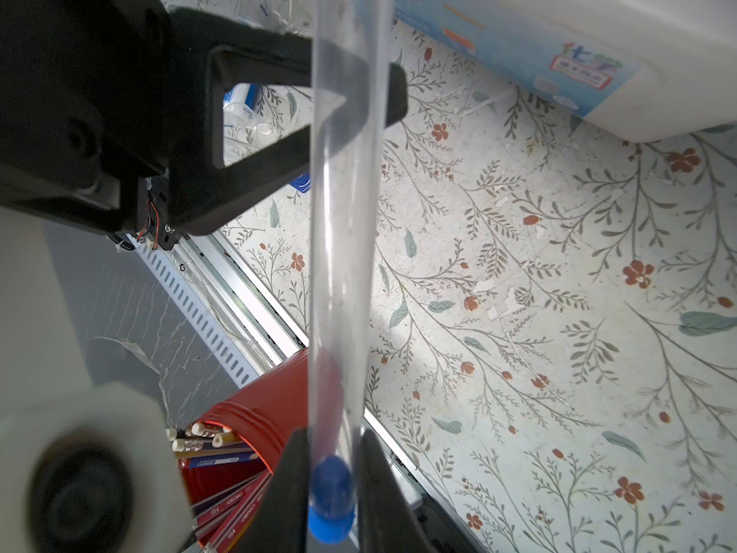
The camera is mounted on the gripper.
### need distance the blue cap at (329, 498) to the spot at (505, 533)
Round it. Tell me briefly.
Just about 32 centimetres.

### Could you check which is nearer to the camera, the blue cap at (329, 498) or the spot at (619, 50)? Tell me briefly.
Closer: the blue cap at (329, 498)

### what is distance of the spot at (381, 223) to the camera
Round it. Tell me briefly.
Somewhere near 30 centimetres.

### Please report the distance between the lens and the spot at (178, 127). Round it. Answer in a sentence.
That's 9 centimetres.

### Nearer to camera: the spot at (6, 91), or the spot at (617, 277)? Answer in a sentence.
The spot at (6, 91) is closer.

